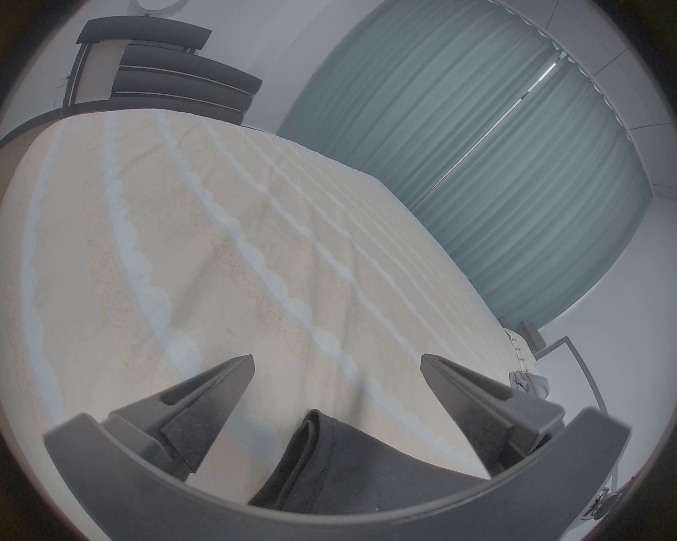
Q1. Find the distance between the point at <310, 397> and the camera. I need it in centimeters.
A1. 9.5

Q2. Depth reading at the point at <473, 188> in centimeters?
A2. 112.6

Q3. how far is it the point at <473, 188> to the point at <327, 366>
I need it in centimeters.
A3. 161.4

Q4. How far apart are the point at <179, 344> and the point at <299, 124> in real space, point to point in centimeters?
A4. 217.5

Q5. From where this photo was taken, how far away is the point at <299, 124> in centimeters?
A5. 155.0

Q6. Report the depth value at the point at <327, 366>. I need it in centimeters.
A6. 11.6

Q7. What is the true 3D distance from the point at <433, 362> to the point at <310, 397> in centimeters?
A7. 7.2

